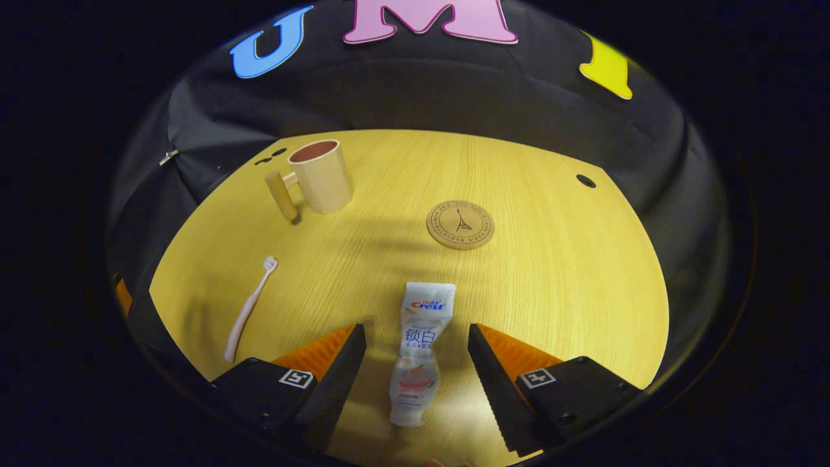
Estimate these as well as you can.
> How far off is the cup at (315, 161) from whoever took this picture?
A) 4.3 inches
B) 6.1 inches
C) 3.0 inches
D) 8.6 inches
D)
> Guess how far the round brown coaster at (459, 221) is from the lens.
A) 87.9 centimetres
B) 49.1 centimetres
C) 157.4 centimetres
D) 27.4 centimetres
D)
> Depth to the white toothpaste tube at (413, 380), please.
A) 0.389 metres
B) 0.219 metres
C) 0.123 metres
C)
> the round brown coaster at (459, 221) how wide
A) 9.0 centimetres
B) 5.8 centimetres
A)
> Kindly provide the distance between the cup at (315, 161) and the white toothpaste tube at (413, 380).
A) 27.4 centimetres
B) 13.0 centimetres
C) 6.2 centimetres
A)
